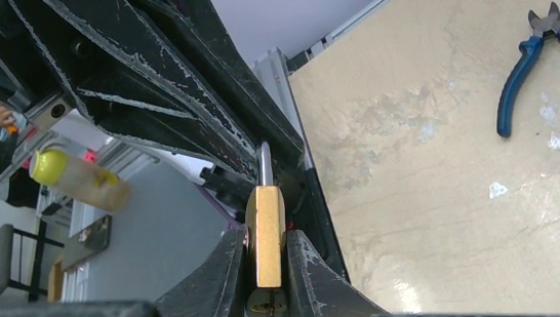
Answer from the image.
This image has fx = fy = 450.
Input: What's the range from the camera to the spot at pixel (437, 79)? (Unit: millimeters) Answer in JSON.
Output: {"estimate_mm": 536}
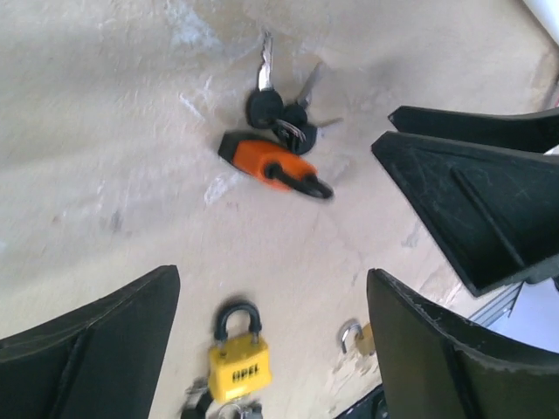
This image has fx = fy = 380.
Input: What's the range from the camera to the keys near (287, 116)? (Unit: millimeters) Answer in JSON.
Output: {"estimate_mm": 233}
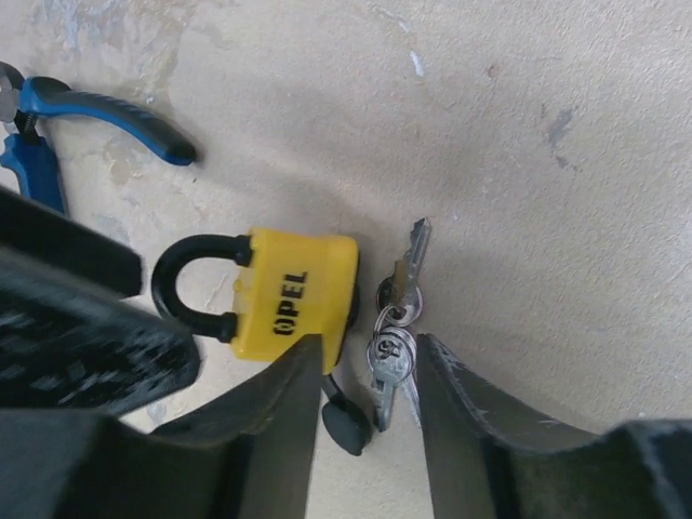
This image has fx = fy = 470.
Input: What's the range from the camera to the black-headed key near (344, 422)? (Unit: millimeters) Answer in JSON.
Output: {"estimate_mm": 183}
